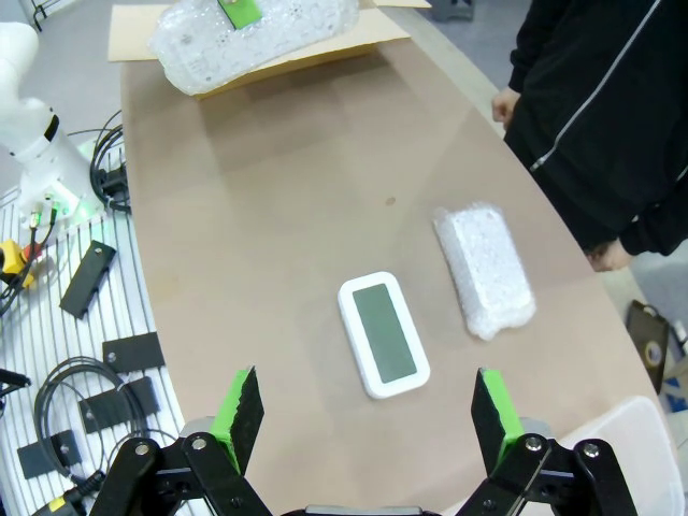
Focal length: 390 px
Input: is point (248, 114) more distant from the lens than the bare clock located at (383, 333)
Output: Yep
Input: is point (54, 181) more distant from the lens than point (453, 252)
Output: Yep
Input: is point (60, 142) more distant from the lens than point (89, 69)
Output: Nope
Input: What depth does the camera see point (238, 273) at? No need to be exact.
Output: Roughly 0.49 m
